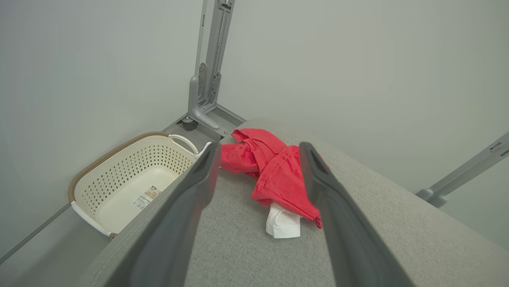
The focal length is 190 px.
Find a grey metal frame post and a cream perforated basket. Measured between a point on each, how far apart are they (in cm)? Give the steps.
Grey metal frame post: pixel (444, 187), depth ~ 67.9 cm
Cream perforated basket: pixel (135, 172), depth ~ 57.7 cm
Gap across the image ~ 105.7 cm
Depth gap = 67.9 - 57.7 = 10.2 cm
Straight-line distance = sqrt(gap across the image**2 + depth gap**2) = sqrt(105.7**2 + 10.2**2) = 106.2 cm
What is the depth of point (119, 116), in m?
0.50
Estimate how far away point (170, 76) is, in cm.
61.7
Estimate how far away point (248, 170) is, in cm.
29.7
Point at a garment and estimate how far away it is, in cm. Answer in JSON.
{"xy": [260, 158], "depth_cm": 30.5}
